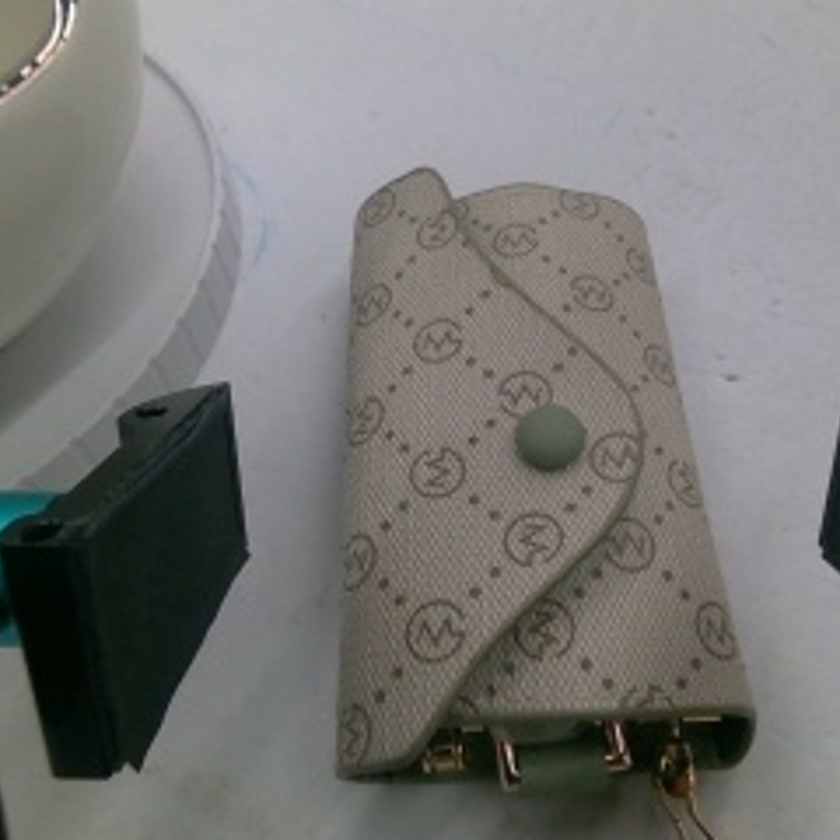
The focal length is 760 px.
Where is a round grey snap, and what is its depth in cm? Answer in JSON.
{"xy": [551, 428], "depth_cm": 11.5}
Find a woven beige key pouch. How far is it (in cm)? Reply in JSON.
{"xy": [540, 642], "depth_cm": 10.4}
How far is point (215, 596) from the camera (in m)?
0.093
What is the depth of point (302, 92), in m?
0.208
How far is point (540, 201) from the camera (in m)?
0.151
